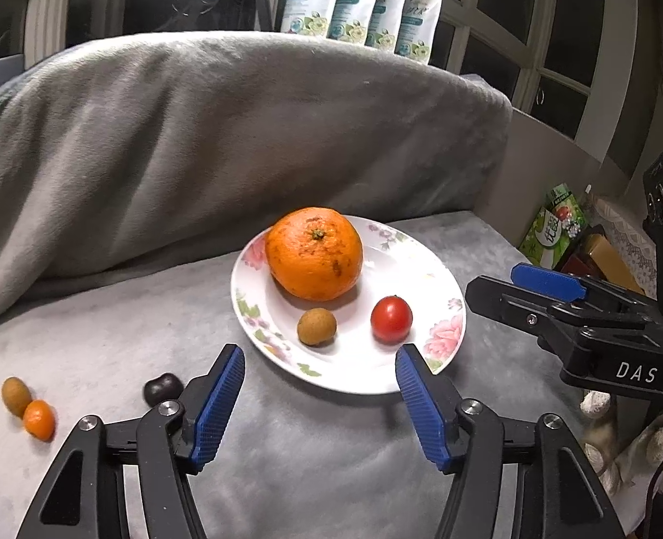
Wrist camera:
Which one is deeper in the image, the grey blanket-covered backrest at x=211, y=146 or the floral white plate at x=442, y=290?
Looks like the floral white plate.
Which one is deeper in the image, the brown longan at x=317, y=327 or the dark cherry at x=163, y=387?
Looks like the brown longan.
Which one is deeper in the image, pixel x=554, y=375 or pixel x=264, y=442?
Looks like pixel x=554, y=375.
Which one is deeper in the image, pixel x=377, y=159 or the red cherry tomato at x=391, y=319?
Looks like pixel x=377, y=159.
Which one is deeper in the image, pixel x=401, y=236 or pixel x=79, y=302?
Looks like pixel x=401, y=236.
